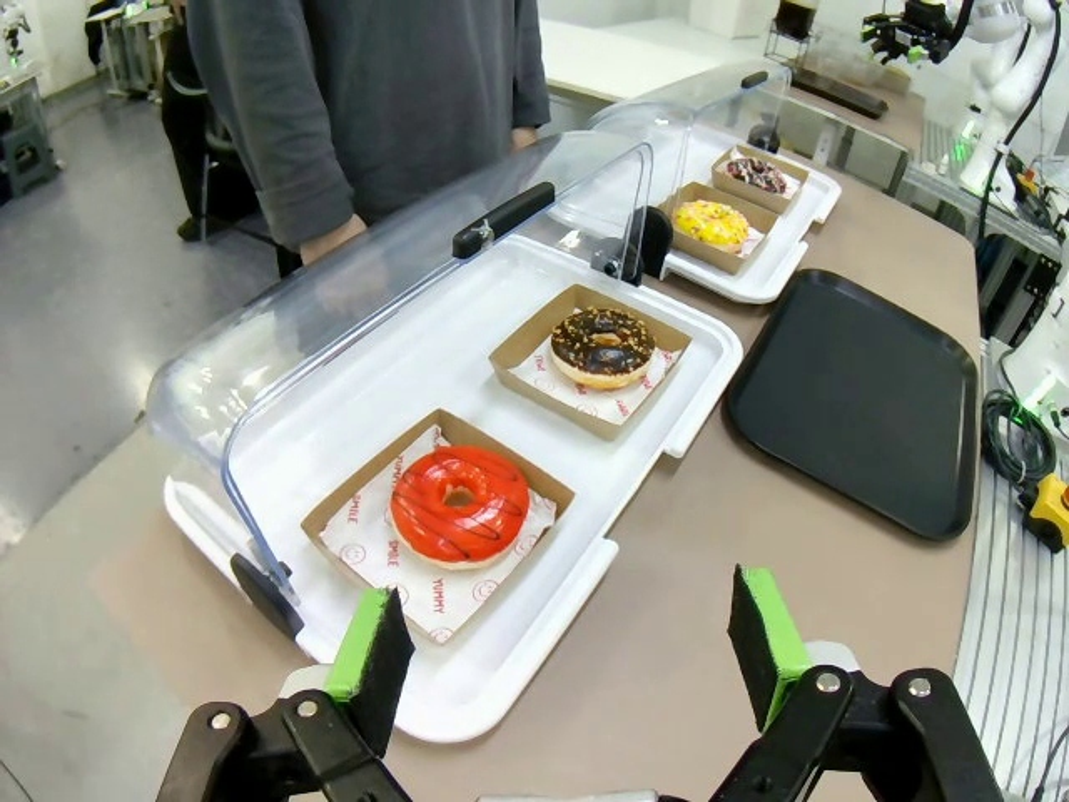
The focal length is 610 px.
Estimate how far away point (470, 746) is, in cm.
32.7
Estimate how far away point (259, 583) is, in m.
0.315
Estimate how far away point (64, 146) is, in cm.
292.3
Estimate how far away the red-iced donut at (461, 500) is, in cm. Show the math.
True size ~ 9.0 cm
Edge pixels: (401, 476), (517, 534)
Apparent size = sqrt((517 - 401)**2 + (534 - 476)**2) = 130 px
Distance = focal length * true size / apparent size = 610 * 9.0 / 130 = 42.2 cm
